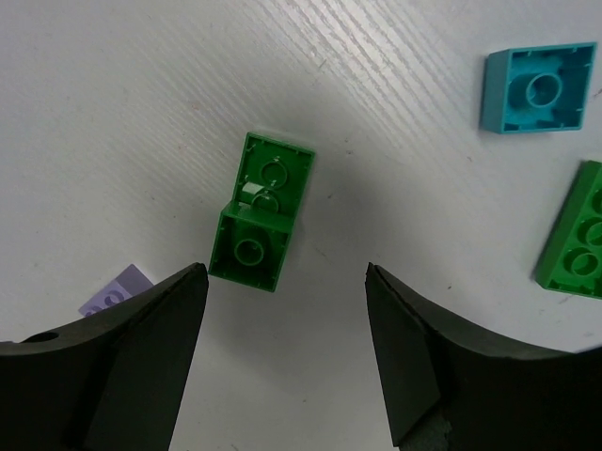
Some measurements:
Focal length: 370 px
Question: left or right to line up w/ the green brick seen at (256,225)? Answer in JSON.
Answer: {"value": "left"}

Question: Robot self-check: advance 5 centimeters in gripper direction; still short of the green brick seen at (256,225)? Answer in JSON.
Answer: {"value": false}

